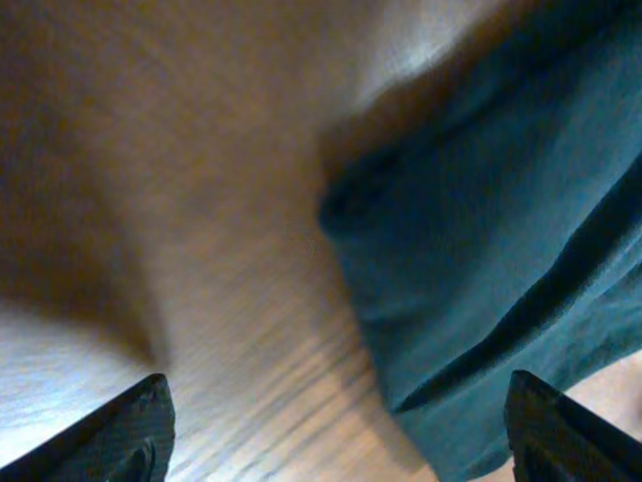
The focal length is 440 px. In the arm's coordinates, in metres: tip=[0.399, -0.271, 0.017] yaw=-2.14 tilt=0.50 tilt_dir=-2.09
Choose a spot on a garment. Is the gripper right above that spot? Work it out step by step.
Garment: pixel (523, 226)
Where the gripper would land: (292, 331)
Offset right in the image ≈ 0.059 m
Offset up in the image ≈ 0.026 m
Image right, in the arm's axes = (cos(yaw), sin(yaw)) = (cos(-2.14), sin(-2.14)) = (-0.539, -0.842)
Image up, in the arm's axes = (-sin(yaw), cos(yaw)) = (0.842, -0.539)
Move = offset right · image right + offset up · image up = 0.059 · (-0.539, -0.842) + 0.026 · (0.842, -0.539) = (-0.010, -0.064) m
Goal = tip + move = (0.399, -0.271) + (-0.010, -0.064) = (0.389, -0.335) m
Distance to move = √((-0.010)² + (-0.064)²) = 0.065 m
Lined up (within 0.02 m)? 0.065 ≥ 0.02, so no
